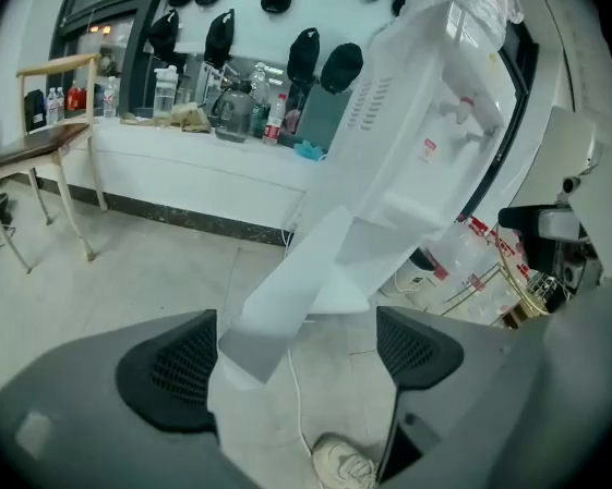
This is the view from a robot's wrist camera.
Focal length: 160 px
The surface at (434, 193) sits 306 millimetres from the camera.
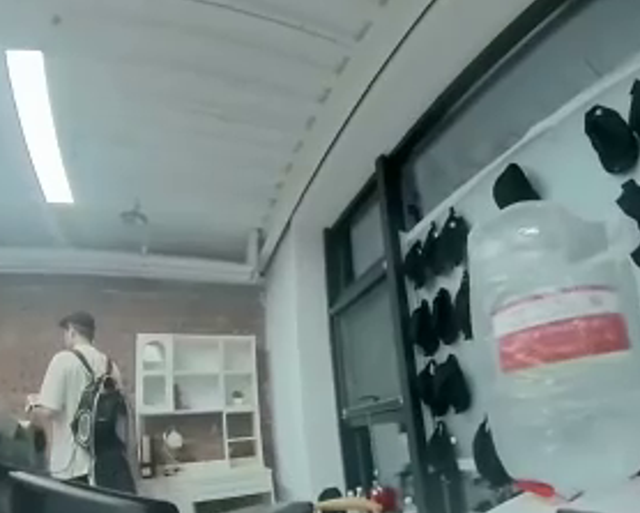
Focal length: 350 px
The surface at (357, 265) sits 2612 millimetres from the camera.
